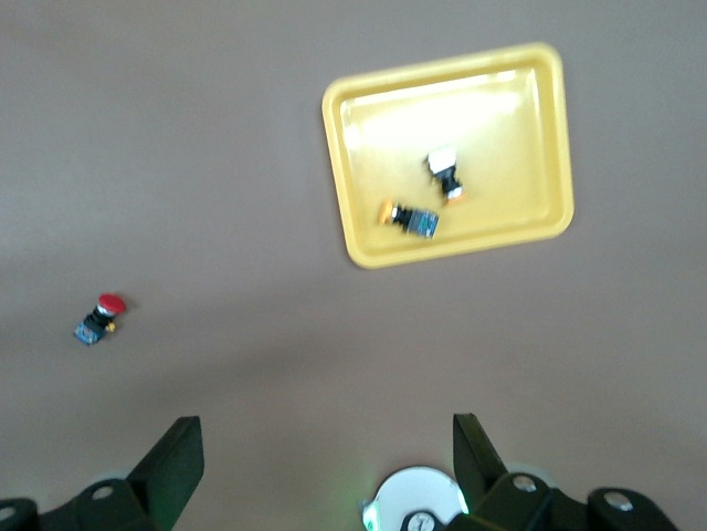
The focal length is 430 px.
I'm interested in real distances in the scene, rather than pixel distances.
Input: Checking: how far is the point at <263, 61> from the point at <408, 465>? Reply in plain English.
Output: Between the point at <263, 61> and the point at <408, 465>, the distance is 66.9 centimeters.
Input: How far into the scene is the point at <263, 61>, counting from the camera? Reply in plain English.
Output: From where the picture was taken, the point at <263, 61> is about 59.7 centimeters away.
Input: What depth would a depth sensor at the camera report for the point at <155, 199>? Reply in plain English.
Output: The scene depth at the point at <155, 199> is 63.3 centimeters.
